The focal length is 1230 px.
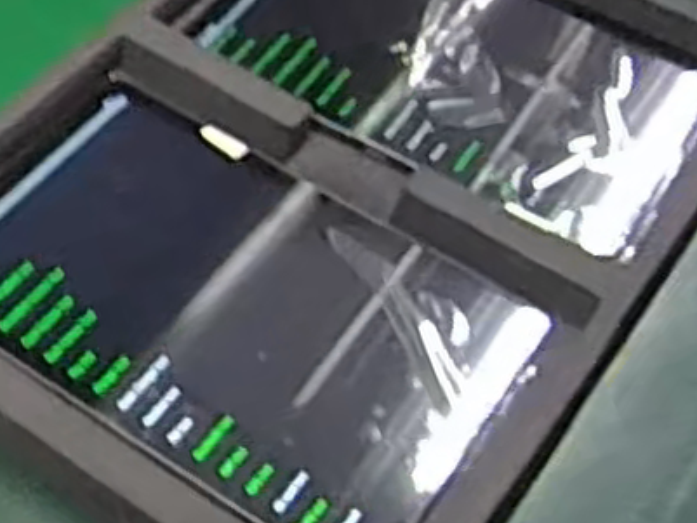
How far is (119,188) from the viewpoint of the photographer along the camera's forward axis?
0.58 m

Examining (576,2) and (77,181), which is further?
(576,2)

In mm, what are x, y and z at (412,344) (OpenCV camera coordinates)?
(27, 37, 550)

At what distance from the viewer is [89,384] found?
0.52 metres

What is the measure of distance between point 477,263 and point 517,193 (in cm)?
5.0

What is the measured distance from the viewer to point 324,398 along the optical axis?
521 millimetres

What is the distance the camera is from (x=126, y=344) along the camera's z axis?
1.750ft

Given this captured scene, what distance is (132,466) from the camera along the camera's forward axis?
0.48 meters

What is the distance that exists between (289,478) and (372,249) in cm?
12.9

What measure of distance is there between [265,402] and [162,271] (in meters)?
0.09

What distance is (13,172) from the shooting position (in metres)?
0.57

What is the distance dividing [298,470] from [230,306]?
0.08 meters

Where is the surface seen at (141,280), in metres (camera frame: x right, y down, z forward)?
(-0.095, 0.009, 0.555)

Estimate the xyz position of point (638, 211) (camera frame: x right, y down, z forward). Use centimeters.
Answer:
(14.1, -2.4, 62.8)

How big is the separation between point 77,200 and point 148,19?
12.4cm

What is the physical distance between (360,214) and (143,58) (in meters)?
0.14

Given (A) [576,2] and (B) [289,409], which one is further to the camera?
(A) [576,2]

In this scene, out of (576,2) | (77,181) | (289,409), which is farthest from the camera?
(576,2)

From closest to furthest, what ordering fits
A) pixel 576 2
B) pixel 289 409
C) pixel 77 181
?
1. pixel 289 409
2. pixel 77 181
3. pixel 576 2

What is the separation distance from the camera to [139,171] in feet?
1.94

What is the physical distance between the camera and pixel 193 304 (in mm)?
550

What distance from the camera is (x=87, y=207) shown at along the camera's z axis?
57.1 cm

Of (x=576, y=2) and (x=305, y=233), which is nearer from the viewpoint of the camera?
(x=305, y=233)
